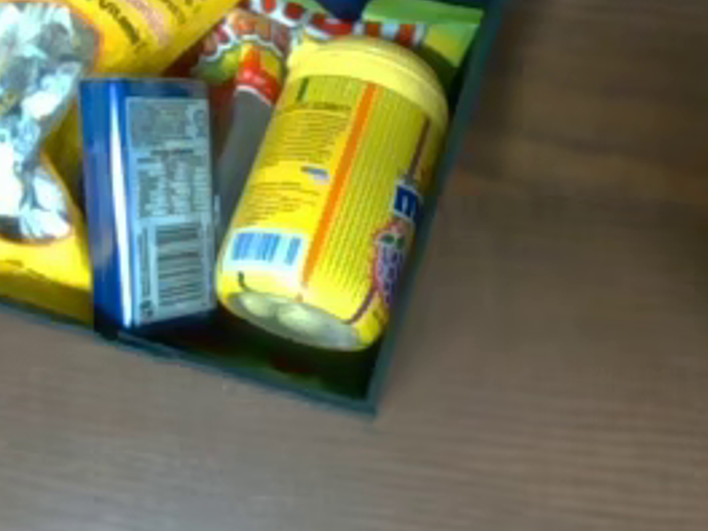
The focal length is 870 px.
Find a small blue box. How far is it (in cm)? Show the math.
Position in the image: (146, 111)
Edges: (140, 77), (158, 323)
Size in pixels = √((158 − 140)² + (323 − 77)²) = 247 px
Actual size ≈ 7.4 cm
Distance from the camera = focal length × actual size / size in pixels = 870 × 7.4 / 247 = 26.1 cm
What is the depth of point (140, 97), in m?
0.260
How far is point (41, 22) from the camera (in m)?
0.263
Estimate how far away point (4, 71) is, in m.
0.265
